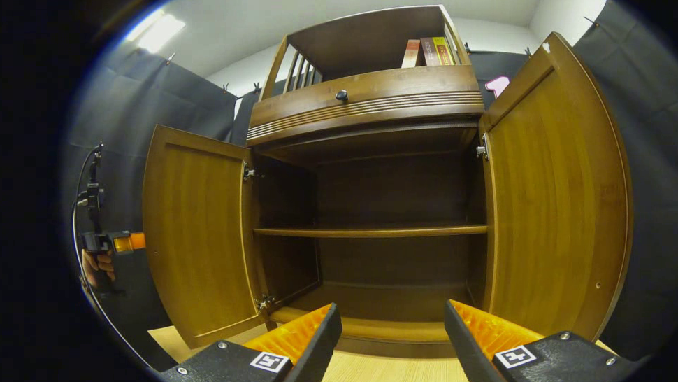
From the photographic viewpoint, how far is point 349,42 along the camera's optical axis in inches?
29.91

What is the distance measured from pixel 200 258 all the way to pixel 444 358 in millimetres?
692

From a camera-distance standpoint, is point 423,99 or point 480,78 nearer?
point 423,99

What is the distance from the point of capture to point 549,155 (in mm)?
155

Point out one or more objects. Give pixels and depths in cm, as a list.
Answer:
- brown wooden shoe cabinet [364, 101]: 46.1 cm

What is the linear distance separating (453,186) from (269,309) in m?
0.778

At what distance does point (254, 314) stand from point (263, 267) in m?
0.170

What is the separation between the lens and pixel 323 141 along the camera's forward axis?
528 mm

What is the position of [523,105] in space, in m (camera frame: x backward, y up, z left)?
(-0.193, 0.131, -0.225)

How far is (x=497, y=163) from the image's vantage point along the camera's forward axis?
0.310 meters

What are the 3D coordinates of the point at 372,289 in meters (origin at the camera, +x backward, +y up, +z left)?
(-0.796, -0.438, -0.119)

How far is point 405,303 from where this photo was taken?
636mm

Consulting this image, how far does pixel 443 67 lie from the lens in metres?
0.396

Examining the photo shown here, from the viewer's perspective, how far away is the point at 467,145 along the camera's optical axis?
20.94 inches

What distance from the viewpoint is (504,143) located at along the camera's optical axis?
0.895ft

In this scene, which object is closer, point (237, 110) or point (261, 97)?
point (261, 97)

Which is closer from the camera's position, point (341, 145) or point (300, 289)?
point (341, 145)

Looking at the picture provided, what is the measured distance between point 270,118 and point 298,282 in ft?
2.042
